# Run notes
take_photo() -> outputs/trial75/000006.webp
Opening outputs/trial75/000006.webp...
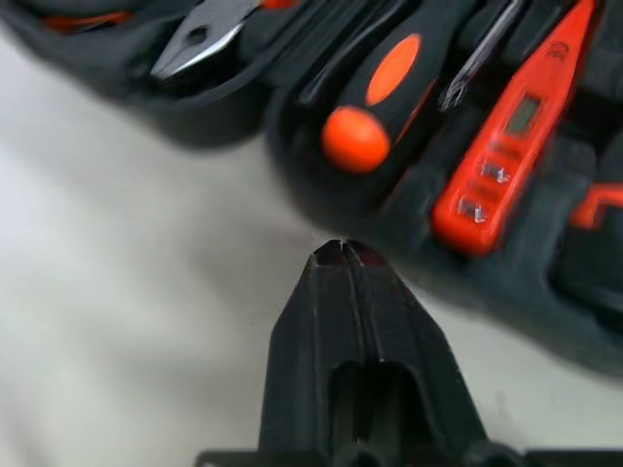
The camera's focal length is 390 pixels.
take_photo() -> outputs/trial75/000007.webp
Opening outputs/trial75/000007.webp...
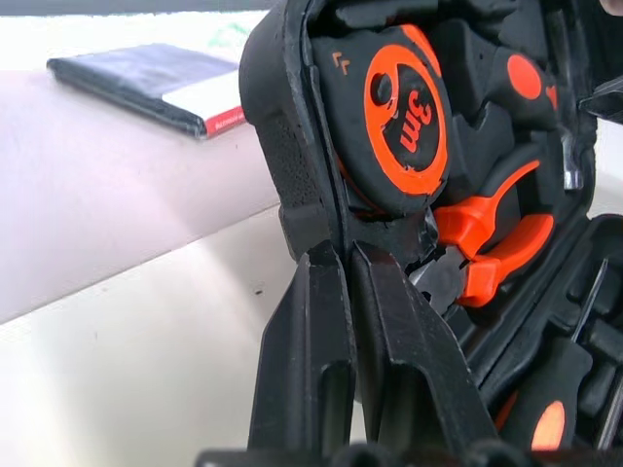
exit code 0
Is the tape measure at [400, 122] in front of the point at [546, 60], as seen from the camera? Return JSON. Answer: {"estimate": true}
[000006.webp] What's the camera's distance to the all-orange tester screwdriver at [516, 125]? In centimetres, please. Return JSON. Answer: {"estimate_cm": 11.6}
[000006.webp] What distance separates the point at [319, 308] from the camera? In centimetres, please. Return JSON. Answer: {"estimate_cm": 6.8}
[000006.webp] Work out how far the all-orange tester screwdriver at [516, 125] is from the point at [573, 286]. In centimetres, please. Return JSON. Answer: {"estimate_cm": 5.0}
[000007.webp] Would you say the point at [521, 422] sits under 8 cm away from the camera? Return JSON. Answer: {"estimate": false}
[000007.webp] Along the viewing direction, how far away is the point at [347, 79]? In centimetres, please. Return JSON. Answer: {"estimate_cm": 9.6}
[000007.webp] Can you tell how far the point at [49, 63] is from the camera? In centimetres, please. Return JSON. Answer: {"estimate_cm": 38.1}
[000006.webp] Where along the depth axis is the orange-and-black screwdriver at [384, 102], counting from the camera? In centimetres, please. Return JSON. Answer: {"estimate_cm": 12.1}
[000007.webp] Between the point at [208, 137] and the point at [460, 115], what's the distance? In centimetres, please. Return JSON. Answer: {"estimate_cm": 24.3}
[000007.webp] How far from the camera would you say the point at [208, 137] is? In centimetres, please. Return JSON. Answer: {"estimate_cm": 33.0}
